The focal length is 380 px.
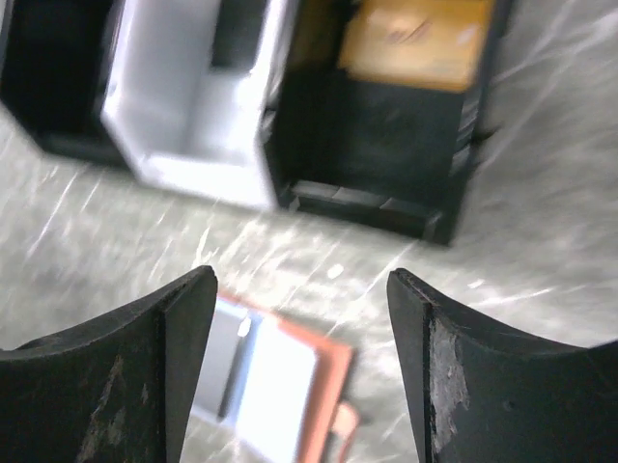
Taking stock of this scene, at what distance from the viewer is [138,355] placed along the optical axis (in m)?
0.088

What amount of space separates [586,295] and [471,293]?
6.7 centimetres

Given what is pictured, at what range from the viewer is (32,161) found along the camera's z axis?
1.284 ft

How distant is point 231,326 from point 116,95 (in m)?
0.185

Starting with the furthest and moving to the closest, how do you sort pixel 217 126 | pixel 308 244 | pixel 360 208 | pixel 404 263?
pixel 217 126 > pixel 308 244 > pixel 404 263 > pixel 360 208

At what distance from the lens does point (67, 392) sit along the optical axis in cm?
6.3

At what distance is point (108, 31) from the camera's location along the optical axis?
351mm

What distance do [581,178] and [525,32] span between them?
0.103 meters

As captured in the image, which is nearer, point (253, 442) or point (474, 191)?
point (474, 191)

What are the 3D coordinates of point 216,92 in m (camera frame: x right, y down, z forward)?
(-0.084, -0.115, 0.319)

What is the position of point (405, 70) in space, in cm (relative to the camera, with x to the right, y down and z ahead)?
(6.2, -11.0, 26.3)

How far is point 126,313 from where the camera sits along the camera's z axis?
0.328 feet

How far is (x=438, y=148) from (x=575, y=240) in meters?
0.103

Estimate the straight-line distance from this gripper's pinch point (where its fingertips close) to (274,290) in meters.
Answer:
0.156

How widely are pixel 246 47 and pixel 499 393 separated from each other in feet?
1.024

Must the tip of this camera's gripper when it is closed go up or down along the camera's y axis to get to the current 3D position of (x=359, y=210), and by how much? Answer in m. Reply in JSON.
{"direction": "up", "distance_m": 0.028}

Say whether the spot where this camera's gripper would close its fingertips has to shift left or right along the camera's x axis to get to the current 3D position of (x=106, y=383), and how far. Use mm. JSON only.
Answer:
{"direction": "left", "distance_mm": 39}

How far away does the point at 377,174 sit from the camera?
275mm

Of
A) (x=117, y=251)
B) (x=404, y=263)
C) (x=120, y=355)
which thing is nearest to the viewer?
(x=120, y=355)

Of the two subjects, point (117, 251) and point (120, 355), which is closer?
point (120, 355)

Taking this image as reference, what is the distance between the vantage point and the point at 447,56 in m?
0.256

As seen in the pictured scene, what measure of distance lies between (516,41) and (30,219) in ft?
1.530

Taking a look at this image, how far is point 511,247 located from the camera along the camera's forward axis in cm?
24.6

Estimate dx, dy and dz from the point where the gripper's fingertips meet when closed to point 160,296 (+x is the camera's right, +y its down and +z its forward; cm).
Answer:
(-4.4, 0.4, -3.5)

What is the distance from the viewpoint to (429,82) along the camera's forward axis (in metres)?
0.261

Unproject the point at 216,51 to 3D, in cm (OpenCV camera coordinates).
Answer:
(-8.3, -14.8, 31.5)

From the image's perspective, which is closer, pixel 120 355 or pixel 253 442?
pixel 120 355
